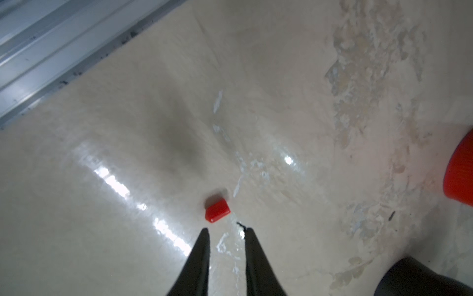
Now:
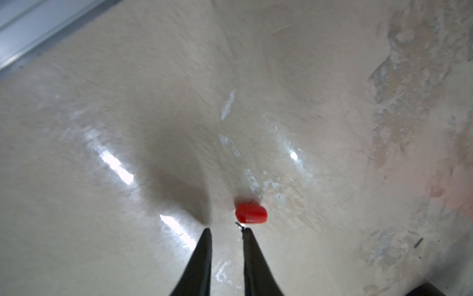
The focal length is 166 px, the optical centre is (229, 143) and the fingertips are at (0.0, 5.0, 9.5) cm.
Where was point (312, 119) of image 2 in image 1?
[284, 110]
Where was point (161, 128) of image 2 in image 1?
[169, 120]
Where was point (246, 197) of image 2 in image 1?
[237, 175]
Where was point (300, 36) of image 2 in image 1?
[268, 49]
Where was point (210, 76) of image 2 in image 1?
[203, 81]
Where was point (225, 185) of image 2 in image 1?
[220, 165]
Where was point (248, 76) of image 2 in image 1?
[231, 79]
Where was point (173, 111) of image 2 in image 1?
[177, 107]
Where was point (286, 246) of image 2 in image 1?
[274, 219]
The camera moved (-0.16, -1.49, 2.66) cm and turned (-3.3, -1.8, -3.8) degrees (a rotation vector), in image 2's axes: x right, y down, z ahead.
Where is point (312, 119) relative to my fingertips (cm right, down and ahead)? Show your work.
In image 1: (284, 110)
Lens distortion: small
Without the rotation = (284, 110) rotated by (3.3, 1.8, 3.8) degrees = (293, 104)
Disparity in x = 293 - 312 = -19 px
Pixels from centre = 293 - 229 = 64 px
Depth = (focal length × move right - pixels from centre × move ahead) / disparity = (166 × (-0.16) - 64 × 2.66) / (-19) = (-26.56 - 170.24) / (-19) = -196.8 / (-19) = 10.4 cm
Right of the camera = (x - centre x) × depth / focal length = (312 - 229) × 10.4 / 166 = 5.2 cm
Down from the camera = (y - centre y) × depth / focal length = (119 - 143) × 10.4 / 166 = -1.5 cm
From the fingertips = (right, down, depth) - fingertips = (5.2, -1.5, 10.4) - (0.0, 5.0, 9.5) = (5.2, -6.5, 0.9) cm
Between the fingers? no
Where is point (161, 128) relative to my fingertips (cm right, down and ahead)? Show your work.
In image 1: (169, 120)
Lens distortion: small
Without the rotation = (169, 120) rotated by (3.3, 1.8, 3.8) degrees = (176, 107)
Disparity in y = 107 - 128 = -21 px
Pixels from centre = 107 - 143 = -36 px
Depth = (focal length × move down - pixels from centre × move ahead) / disparity = (166 × (-1.49) - (-36) × 2.66) / (-21) = (-247.34 - (-95.76)) / (-21) = -151.58 / (-21) = 7.2 cm
Right of the camera = (x - centre x) × depth / focal length = (161 - 229) × 7.2 / 166 = -2.9 cm
Down from the camera = (y - centre y) × depth / focal length = (128 - 143) × 7.2 / 166 = -0.7 cm
From the fingertips = (right, down, depth) - fingertips = (-2.9, -0.7, 7.2) - (0.0, 5.0, 9.5) = (-2.9, -5.7, -2.3) cm
Between the fingers? no
